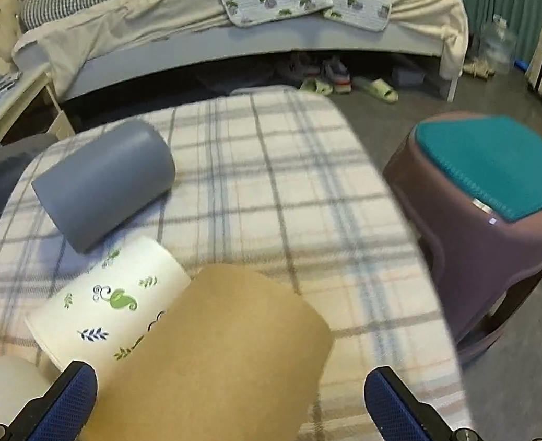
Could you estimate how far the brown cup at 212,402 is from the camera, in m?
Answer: 0.09
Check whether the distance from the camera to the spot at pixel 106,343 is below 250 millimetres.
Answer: Yes.
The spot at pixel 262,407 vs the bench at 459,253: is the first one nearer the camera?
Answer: Yes.
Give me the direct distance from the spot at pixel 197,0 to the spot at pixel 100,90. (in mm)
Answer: 656
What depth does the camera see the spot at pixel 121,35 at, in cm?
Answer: 100
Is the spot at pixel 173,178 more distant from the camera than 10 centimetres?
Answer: Yes.
